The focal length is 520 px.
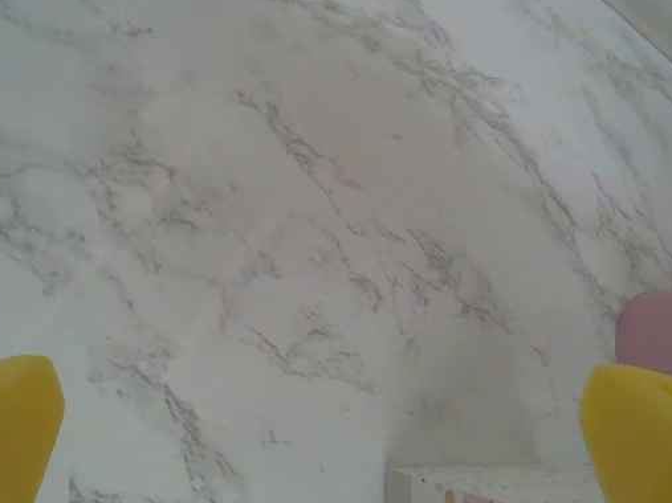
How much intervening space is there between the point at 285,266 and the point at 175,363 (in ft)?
0.27

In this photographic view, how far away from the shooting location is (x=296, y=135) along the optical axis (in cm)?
32.5

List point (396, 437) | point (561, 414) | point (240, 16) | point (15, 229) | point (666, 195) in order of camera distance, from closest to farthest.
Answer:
point (15, 229) < point (396, 437) < point (240, 16) < point (561, 414) < point (666, 195)

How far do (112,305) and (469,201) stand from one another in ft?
0.79

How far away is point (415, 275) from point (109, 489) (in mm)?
206

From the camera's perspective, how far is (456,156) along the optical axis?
37.1 cm

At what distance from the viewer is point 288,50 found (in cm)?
33.8

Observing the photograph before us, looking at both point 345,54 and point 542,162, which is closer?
point 345,54

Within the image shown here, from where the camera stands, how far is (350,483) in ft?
0.94

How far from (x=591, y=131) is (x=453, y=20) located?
149 mm

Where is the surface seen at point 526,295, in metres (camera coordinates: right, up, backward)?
(0.132, -0.031, -0.365)

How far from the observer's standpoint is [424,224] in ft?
1.14

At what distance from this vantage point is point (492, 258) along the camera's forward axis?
0.36 m

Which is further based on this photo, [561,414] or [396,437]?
[561,414]

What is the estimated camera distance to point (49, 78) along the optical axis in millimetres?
274

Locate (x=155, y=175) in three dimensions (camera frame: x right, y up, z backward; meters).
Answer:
(-0.101, 0.043, -0.285)

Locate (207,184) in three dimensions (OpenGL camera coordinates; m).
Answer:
(-0.075, 0.039, -0.295)

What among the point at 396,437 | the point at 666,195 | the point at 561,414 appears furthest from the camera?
the point at 666,195

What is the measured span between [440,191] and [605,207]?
0.506ft

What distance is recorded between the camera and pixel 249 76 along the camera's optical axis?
0.32 metres

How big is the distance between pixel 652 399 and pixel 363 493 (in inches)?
9.41

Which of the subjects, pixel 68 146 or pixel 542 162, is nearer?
pixel 68 146

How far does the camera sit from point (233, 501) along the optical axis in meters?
0.26
